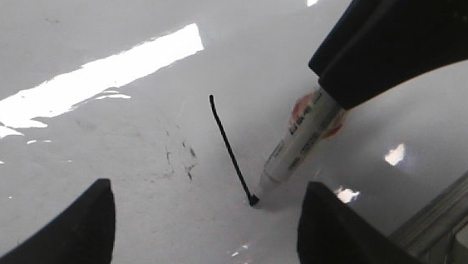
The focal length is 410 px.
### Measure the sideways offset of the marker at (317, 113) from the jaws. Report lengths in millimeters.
58 millimeters to the right

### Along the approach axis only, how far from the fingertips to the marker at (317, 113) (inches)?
3.8 inches

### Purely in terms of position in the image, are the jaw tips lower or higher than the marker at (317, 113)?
lower

